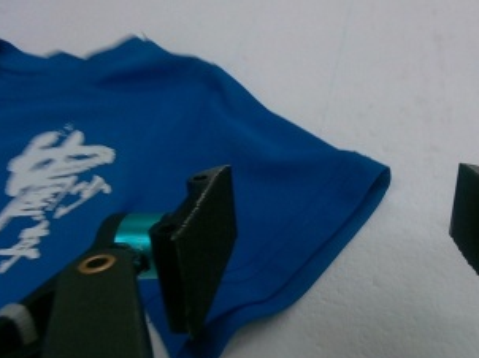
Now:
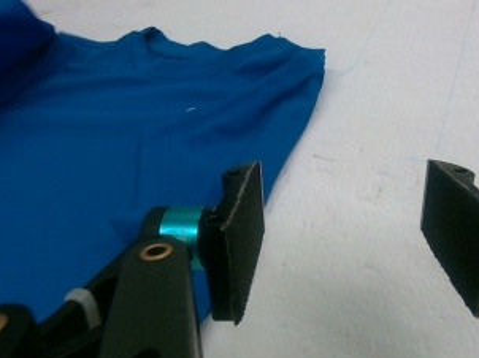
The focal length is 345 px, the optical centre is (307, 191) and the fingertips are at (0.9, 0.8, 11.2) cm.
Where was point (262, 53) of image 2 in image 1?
[127, 59]
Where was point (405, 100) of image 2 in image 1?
[284, 96]
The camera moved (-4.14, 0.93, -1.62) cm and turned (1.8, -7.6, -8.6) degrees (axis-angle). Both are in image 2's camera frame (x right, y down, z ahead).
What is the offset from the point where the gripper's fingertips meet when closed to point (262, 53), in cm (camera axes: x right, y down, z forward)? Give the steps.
In image 1: (127, 59)
Lens distortion: small
Corrected for the turn = (127, 59) rotated by (-1.8, 7.6, 8.6) degrees = (202, 57)
Disparity in x = 202 − 262 = -60 px
Pixels from centre = 202 − 307 = -105 px
Depth = (focal length × move right − pixels from centre × move ahead) / disparity = (345 × (-4.14) − (-105) × (-1.62)) / (-60) = (-1428.3 − 170.1) / (-60) = -1598.4 / (-60) = 26.6 cm
Right of the camera = (x − centre x) × depth / focal length = (262 − 307) × 26.6 / 345 = -3.5 cm
Down from the camera = (y − centre y) × depth / focal length = (53 − 191) × 26.6 / 345 = -10.6 cm
Offset = (right, down, depth) − fingertips = (-3.5, -10.6, 26.6) − (0.9, 0.8, 11.2) = (-4.4, -11.4, 15.4) cm
Would the fingertips close on that exact spot? no
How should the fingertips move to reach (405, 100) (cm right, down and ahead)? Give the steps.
In image 1: (284, 96)
Lens distortion: small
Corrected for the turn = (284, 96) rotated by (-1.8, 7.6, 8.6) degrees = (343, 108)
Disparity in x = 343 − 405 = -62 px
Pixels from centre = 343 − 307 = 36 px
Depth = (focal length × move right − pixels from centre × move ahead) / disparity = (345 × (-4.14) − 36 × (-1.62)) / (-62) = (-1428.3 − (-58.32)) / (-62) = -1369.98 / (-62) = 22.1 cm
Right of the camera = (x − centre x) × depth / focal length = (405 − 307) × 22.1 / 345 = 6.3 cm
Down from the camera = (y − centre y) × depth / focal length = (100 − 191) × 22.1 / 345 = -5.8 cm
Offset = (right, down, depth) − fingertips = (6.3, -5.8, 22.1) − (0.9, 0.8, 11.2) = (5.4, -6.6, 10.9) cm
Would the fingertips close on that exact spot? no
